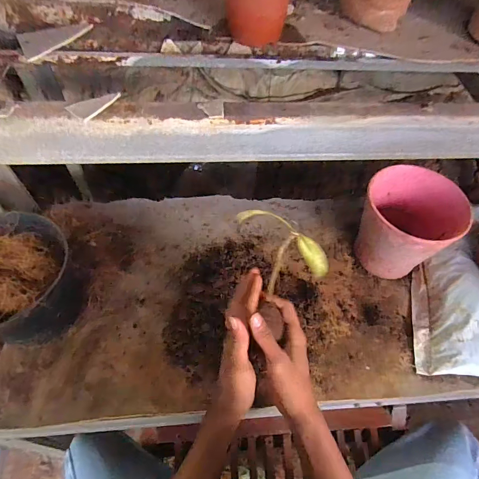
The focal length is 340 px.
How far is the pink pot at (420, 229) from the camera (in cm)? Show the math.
Opposite edges: (359, 222), (472, 222)
Actual size ≈ 19.1 cm
Size in the image = 472 − 359 = 113 px
Depth = focal length × actual size ÷ size in the image = 340 × 19.1 ÷ 113 = 57.5 cm
